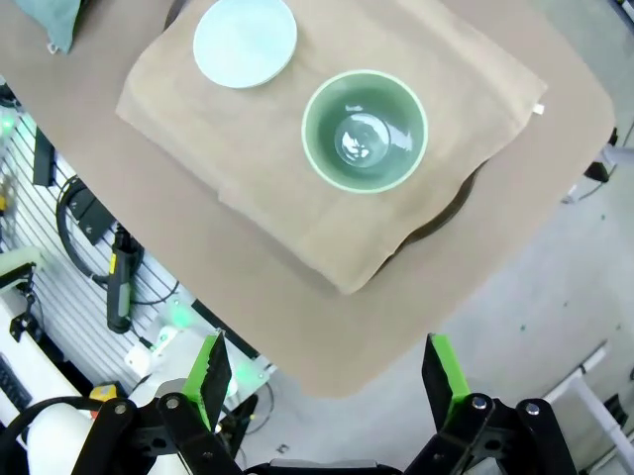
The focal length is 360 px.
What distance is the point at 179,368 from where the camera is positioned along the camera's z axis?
0.53 metres

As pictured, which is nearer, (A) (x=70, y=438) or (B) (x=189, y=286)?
(A) (x=70, y=438)

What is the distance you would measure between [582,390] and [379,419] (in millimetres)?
995

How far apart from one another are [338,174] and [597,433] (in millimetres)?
2316

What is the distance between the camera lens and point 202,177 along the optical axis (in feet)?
1.39

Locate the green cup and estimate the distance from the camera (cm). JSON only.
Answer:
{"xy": [365, 130], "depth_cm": 36.2}

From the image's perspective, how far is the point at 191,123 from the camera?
395mm

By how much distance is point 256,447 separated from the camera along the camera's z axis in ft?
5.38

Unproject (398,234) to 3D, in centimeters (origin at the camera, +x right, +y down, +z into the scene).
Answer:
(8.9, -1.4, 40.6)

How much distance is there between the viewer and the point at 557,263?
4.123 feet

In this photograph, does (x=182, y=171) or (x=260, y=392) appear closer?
(x=182, y=171)

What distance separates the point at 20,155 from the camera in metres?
0.60

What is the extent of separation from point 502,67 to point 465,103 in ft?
0.25

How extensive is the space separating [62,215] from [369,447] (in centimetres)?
162.0

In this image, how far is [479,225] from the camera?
404mm

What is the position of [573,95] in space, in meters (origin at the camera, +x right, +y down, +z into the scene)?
(0.320, -0.192, 0.348)

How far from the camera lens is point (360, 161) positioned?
37.6cm

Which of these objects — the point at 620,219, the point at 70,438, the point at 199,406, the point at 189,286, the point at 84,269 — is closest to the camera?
the point at 199,406
